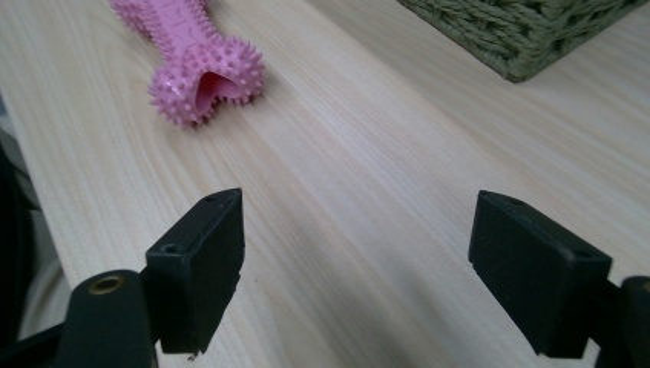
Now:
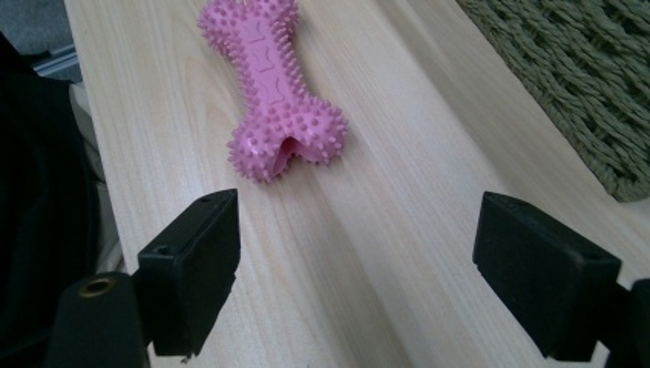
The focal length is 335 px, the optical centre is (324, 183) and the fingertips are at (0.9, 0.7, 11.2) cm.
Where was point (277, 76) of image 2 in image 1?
[189, 26]
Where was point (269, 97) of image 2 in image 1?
[183, 42]
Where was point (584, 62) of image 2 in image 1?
out of view
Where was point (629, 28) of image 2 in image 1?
out of view
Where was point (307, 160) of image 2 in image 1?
[231, 99]
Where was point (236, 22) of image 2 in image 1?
out of view
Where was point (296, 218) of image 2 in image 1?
[228, 154]
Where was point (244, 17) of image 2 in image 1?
out of view
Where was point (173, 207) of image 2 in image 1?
[101, 170]
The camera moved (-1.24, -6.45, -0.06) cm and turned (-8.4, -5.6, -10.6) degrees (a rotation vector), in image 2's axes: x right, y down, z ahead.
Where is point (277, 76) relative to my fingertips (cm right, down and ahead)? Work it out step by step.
In image 1: (189, 26)
Lens distortion: small
Without the rotation = (189, 26) rotated by (8.4, 5.6, 10.6) degrees = (253, -54)
Shift in y = -54 - 76 = -130 px
Pixels from centre = -54 - 183 = -237 px
Depth = (focal length * move down - pixels from centre * move ahead) / shift = (335 * (-6.45) - (-237) * (-0.06)) / (-130) = (-2160.75 - 14.22) / (-130) = -2174.97 / (-130) = 16.7 cm
Right of the camera = (x - centre x) * depth / focal length = (277 - 324) * 16.7 / 335 = -2.3 cm
Down from the camera = (y - centre y) * depth / focal length = (76 - 183) * 16.7 / 335 = -5.3 cm
From the fingertips = (right, down, depth) - fingertips = (-2.3, -5.3, 16.7) - (0.9, 0.7, 11.2) = (-3.2, -6.0, 5.5) cm
Would the fingertips close on that exact spot? no
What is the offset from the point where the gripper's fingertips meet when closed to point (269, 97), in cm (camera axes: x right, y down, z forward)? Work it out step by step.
In image 1: (183, 42)
Lens distortion: small
Without the rotation = (183, 42) rotated by (8.4, 5.6, 10.6) degrees = (244, -36)
Shift in y = -36 - 97 = -133 px
Pixels from centre = -36 - 183 = -219 px
Depth = (focal length * move down - pixels from centre * move ahead) / shift = (335 * (-6.45) - (-219) * (-0.06)) / (-133) = (-2160.75 - 13.14) / (-133) = -2173.89 / (-133) = 16.3 cm
Right of the camera = (x - centre x) * depth / focal length = (269 - 324) * 16.3 / 335 = -2.7 cm
Down from the camera = (y - centre y) * depth / focal length = (97 - 183) * 16.3 / 335 = -4.2 cm
From the fingertips = (right, down, depth) - fingertips = (-2.7, -4.2, 16.3) - (0.9, 0.7, 11.2) = (-3.6, -4.9, 5.1) cm
Would the fingertips close on that exact spot? no
